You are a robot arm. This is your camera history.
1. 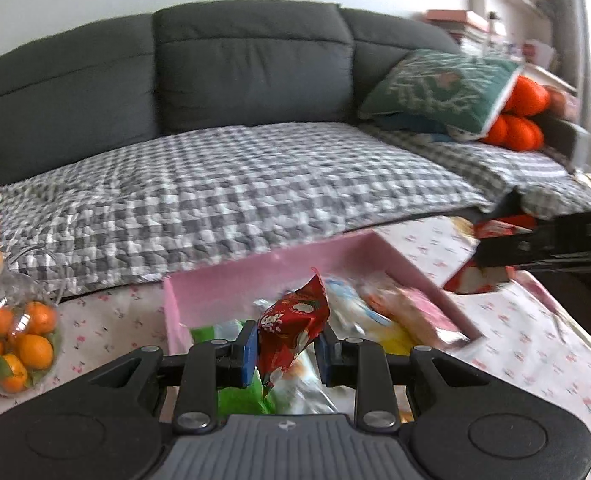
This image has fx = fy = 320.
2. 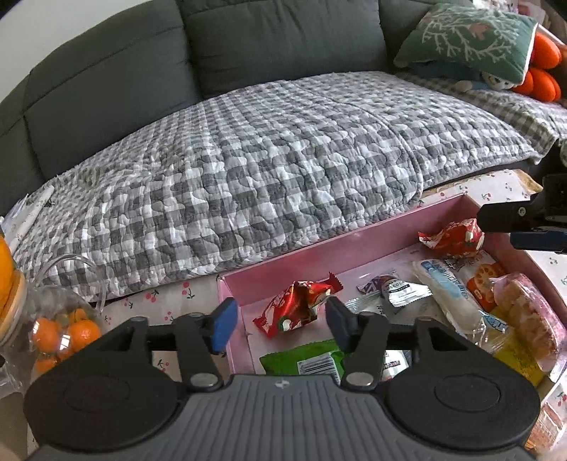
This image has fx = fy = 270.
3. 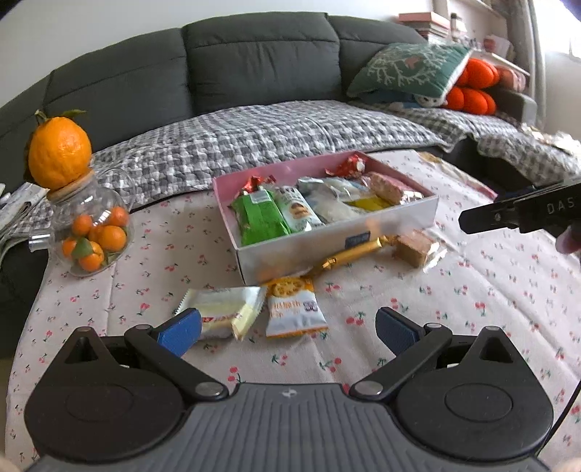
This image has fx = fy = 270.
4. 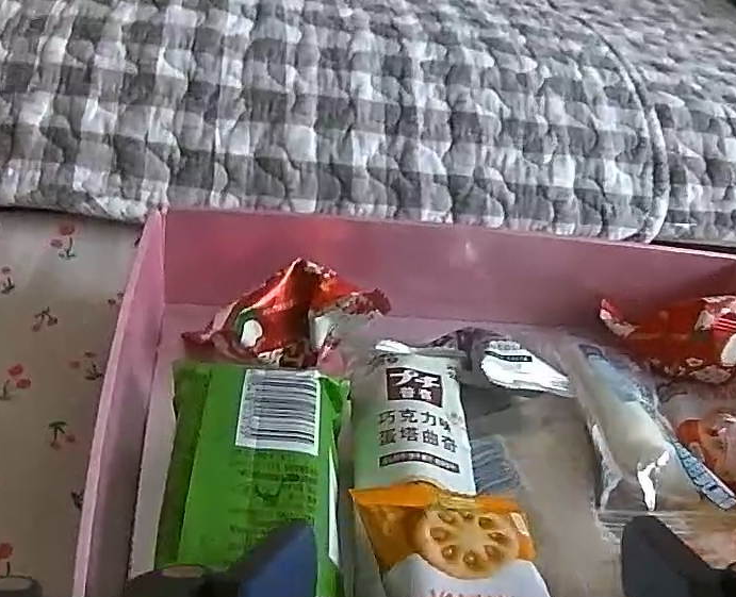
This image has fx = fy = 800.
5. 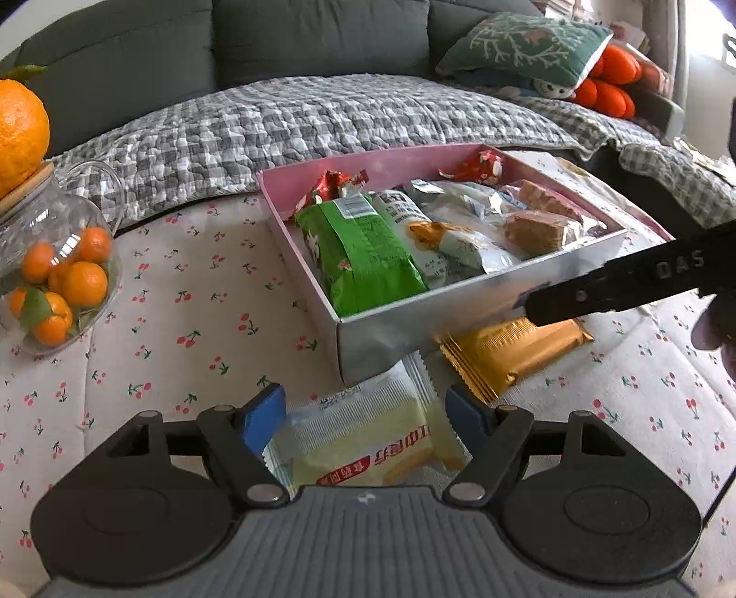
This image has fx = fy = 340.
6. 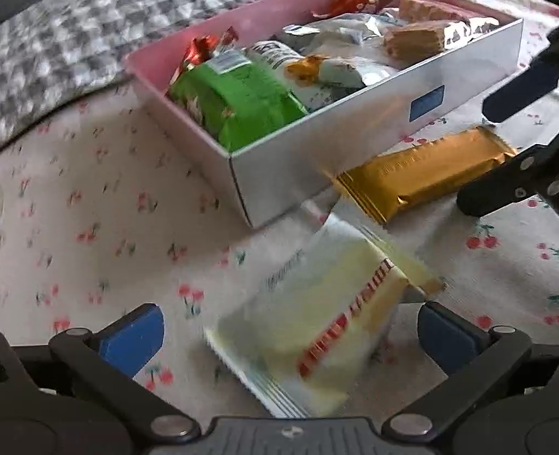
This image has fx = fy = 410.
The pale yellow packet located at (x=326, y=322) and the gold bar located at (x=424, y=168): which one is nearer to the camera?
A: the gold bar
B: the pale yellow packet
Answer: B: the pale yellow packet
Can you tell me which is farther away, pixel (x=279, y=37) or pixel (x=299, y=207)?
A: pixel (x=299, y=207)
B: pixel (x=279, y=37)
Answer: B: pixel (x=279, y=37)
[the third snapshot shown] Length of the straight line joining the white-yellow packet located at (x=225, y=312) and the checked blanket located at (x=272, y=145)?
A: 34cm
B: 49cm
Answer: A: 34cm
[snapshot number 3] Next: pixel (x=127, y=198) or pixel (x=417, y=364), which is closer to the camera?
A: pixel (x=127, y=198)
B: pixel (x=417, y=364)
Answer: B: pixel (x=417, y=364)
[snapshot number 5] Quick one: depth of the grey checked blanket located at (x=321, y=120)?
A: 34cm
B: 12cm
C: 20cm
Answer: A: 34cm
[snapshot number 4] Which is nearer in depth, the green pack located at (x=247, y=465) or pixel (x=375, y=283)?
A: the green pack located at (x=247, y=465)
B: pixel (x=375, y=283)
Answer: A: the green pack located at (x=247, y=465)
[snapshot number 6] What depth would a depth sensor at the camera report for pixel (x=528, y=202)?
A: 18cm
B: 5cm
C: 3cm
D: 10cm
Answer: A: 18cm
